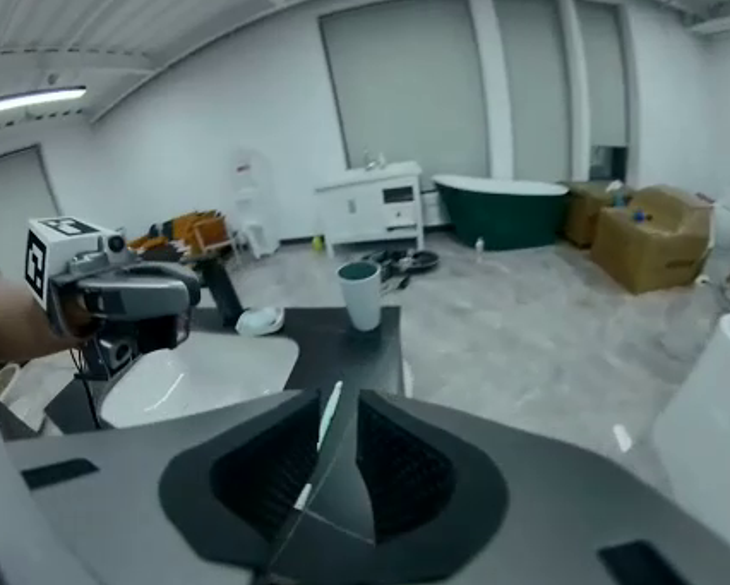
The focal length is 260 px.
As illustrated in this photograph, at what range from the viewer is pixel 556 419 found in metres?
0.983

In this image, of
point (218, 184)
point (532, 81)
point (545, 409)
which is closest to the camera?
point (545, 409)

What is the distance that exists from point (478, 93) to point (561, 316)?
2.299 metres

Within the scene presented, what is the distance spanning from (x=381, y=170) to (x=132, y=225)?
14.442 ft

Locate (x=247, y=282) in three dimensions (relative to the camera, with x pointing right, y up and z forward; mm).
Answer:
(-1197, 91, 2477)

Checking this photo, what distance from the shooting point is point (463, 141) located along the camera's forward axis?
2.447m

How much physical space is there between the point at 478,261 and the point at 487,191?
0.603m

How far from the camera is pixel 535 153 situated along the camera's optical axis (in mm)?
2375

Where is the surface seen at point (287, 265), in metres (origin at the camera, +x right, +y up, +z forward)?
(-0.841, 0.290, 2.694)

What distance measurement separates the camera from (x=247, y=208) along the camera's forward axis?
2.761 meters

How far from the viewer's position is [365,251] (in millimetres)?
2708

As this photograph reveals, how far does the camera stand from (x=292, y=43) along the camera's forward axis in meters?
1.968

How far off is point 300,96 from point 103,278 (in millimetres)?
3037

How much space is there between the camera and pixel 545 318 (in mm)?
1499

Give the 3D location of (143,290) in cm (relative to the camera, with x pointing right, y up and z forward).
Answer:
(-17.7, -0.3, 16.6)

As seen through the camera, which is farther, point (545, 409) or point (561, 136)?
point (561, 136)

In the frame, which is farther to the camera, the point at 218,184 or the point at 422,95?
the point at 218,184

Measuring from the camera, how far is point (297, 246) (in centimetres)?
315.8

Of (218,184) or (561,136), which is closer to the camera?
(561,136)

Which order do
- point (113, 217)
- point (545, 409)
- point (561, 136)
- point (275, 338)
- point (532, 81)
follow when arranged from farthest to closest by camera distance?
point (113, 217)
point (561, 136)
point (532, 81)
point (545, 409)
point (275, 338)

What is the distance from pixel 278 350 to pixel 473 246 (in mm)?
2335

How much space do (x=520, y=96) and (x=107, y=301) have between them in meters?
3.371

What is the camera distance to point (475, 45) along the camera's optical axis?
1867 mm
